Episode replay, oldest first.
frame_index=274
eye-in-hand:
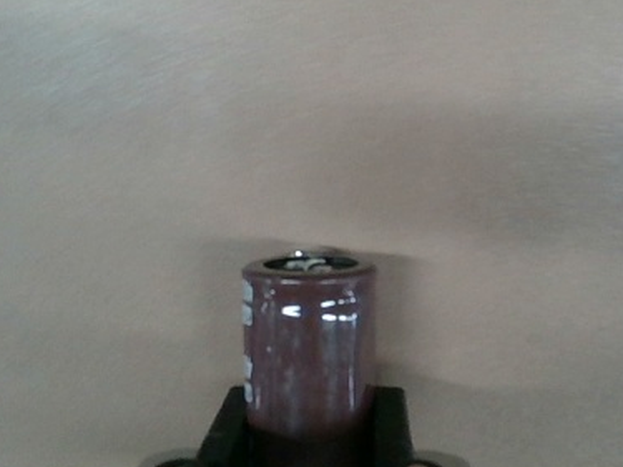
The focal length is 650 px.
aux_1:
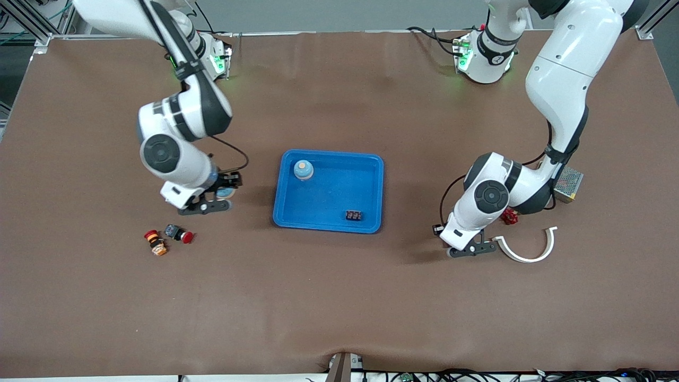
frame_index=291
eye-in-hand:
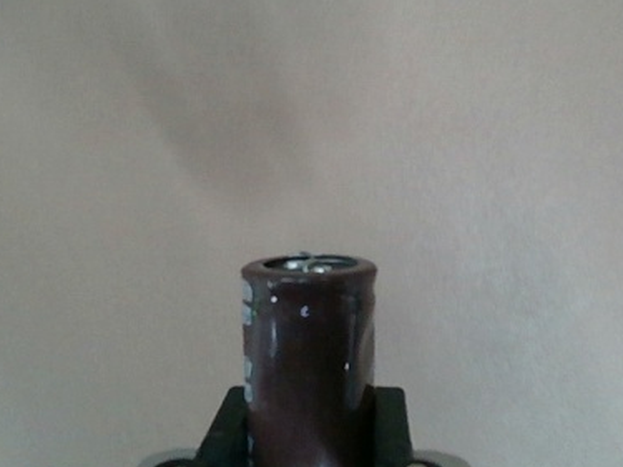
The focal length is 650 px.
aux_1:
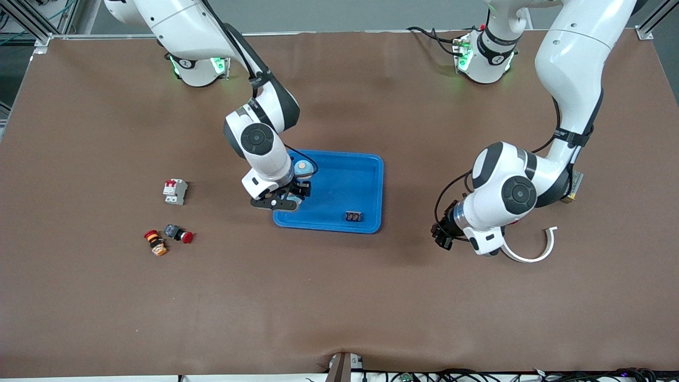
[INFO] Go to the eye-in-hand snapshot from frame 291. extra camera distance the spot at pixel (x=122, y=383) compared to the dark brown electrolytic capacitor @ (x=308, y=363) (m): 0.152
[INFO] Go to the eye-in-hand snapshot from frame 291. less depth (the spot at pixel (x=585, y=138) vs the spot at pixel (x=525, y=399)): spot at pixel (x=585, y=138)
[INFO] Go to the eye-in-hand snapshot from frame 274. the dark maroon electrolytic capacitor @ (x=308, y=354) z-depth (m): 0.130
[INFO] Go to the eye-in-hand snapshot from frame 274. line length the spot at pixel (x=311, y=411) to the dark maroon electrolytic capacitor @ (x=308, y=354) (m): 0.012
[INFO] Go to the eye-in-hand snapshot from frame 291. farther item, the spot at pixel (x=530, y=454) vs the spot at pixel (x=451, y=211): spot at pixel (x=530, y=454)
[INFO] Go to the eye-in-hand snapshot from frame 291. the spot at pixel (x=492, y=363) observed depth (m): 0.268
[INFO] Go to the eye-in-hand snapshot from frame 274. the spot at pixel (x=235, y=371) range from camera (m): 0.171
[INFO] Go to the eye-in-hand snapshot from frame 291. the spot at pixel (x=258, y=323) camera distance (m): 0.130
